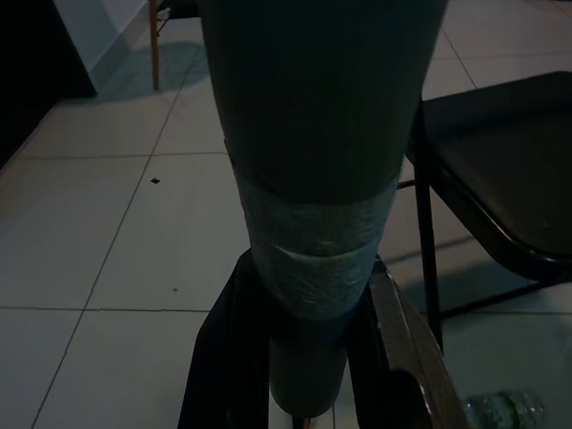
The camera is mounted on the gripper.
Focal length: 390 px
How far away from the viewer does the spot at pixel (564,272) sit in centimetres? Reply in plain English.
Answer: The camera is separated from the spot at pixel (564,272) by 43.2 centimetres.
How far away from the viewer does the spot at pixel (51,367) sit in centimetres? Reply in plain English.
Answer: The camera is separated from the spot at pixel (51,367) by 78.4 centimetres.
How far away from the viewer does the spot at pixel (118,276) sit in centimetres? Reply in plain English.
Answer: The camera is separated from the spot at pixel (118,276) by 90.4 centimetres.
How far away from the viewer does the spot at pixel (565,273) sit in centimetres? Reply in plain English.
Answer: The camera is separated from the spot at pixel (565,273) by 43.3 centimetres.
